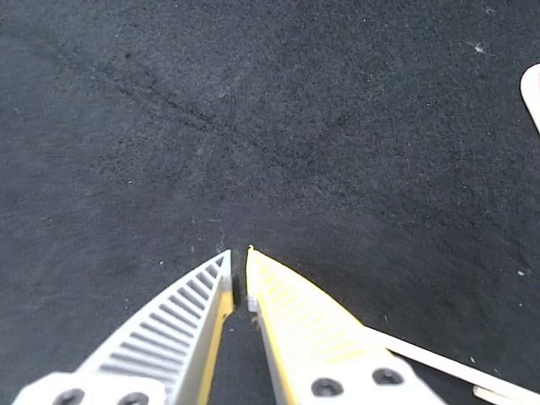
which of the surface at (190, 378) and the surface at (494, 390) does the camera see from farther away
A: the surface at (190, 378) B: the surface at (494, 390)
B

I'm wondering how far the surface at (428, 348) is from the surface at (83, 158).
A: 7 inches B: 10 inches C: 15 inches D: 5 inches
A

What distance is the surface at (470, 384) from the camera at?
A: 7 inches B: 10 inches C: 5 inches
A

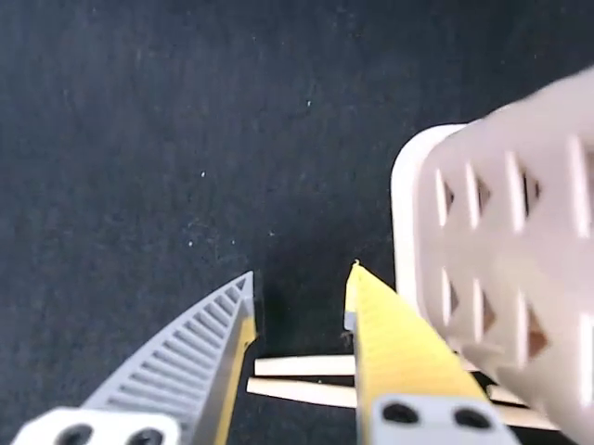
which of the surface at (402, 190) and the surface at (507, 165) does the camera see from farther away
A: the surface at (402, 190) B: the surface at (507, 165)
A

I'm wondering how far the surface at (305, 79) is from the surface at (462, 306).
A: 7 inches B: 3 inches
B

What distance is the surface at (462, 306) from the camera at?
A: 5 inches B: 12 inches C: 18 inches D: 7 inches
A

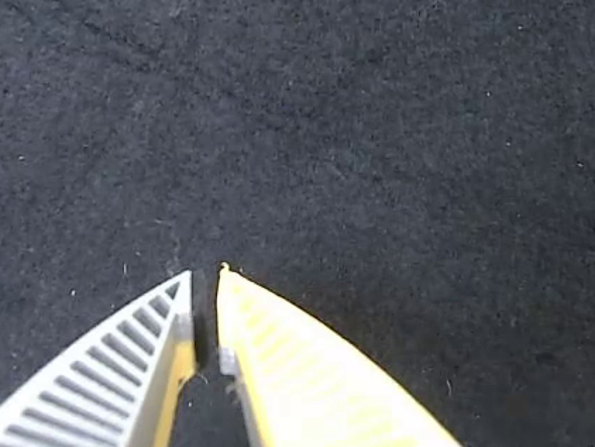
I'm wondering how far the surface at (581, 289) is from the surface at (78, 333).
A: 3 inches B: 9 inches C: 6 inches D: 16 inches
C

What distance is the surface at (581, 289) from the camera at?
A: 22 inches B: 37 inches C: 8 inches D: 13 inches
C

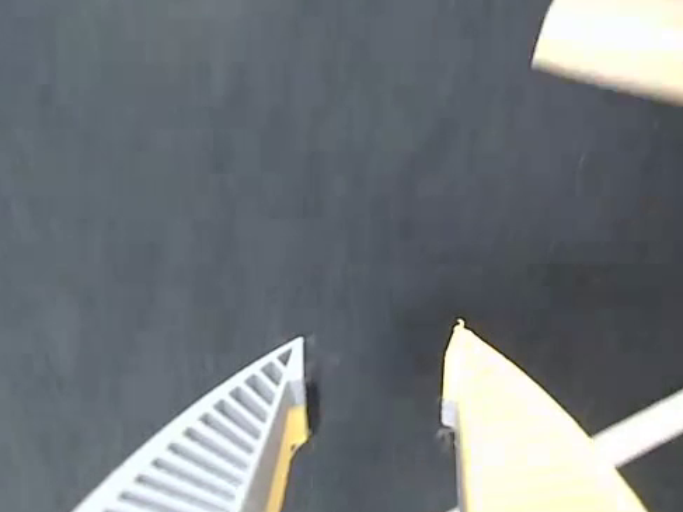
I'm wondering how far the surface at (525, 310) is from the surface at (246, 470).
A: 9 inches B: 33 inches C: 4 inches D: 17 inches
C

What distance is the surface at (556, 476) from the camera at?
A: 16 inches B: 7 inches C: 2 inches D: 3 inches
D

